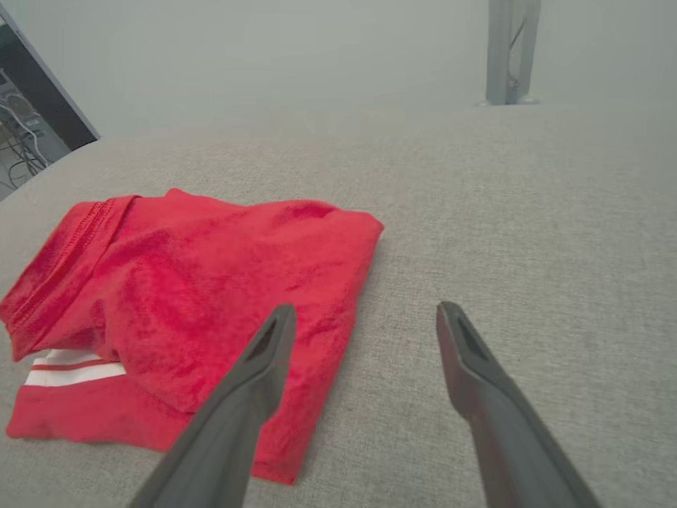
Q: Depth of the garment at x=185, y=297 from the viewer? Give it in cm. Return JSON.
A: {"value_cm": 20}
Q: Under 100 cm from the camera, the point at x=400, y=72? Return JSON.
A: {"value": true}
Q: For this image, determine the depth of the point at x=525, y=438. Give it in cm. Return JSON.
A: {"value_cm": 6}
